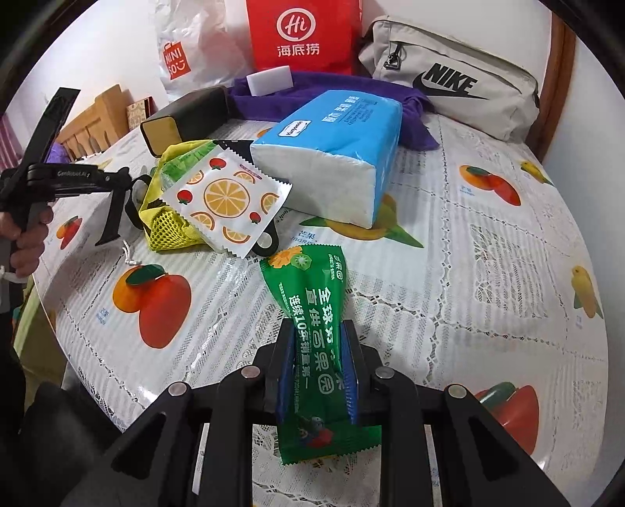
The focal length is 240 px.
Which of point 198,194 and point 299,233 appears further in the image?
point 299,233

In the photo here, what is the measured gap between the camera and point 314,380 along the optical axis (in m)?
0.101

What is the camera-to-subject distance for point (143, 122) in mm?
219

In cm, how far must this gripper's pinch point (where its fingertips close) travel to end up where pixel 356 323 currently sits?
2.1

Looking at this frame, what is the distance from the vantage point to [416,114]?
0.768 feet

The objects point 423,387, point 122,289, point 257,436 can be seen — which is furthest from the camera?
point 122,289

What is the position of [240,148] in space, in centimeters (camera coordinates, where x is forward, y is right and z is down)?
(15.2, -5.6, -8.4)

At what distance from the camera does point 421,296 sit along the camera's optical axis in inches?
5.41

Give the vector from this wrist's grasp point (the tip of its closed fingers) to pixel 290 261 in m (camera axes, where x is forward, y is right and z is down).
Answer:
(0.010, -0.017, -0.039)

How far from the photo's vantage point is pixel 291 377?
88mm

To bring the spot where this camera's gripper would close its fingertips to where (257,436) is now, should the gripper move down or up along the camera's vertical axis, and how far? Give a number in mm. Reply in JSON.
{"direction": "down", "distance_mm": 47}

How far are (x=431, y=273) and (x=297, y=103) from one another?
0.264m

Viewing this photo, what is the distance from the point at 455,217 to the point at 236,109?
338mm

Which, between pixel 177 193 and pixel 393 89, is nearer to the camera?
pixel 177 193

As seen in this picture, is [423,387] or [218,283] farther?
[218,283]

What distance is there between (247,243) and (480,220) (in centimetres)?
19.3

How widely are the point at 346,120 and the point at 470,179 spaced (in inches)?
6.22

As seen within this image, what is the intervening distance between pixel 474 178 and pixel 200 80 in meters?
0.578

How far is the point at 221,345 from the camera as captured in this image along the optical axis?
0.123m

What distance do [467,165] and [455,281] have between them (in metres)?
0.178

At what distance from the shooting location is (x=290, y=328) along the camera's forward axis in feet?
0.351

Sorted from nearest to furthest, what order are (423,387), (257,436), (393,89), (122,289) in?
(423,387), (257,436), (122,289), (393,89)

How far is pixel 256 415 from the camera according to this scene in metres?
0.064

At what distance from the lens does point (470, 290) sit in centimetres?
13.8

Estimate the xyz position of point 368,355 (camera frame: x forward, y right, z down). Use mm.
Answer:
(91, 21, 36)

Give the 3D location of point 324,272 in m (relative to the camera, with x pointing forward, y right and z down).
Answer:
(0.136, 0.004, 0.004)

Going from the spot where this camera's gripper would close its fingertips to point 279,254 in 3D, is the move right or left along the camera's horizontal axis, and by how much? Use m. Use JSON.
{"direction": "left", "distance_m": 0.024}
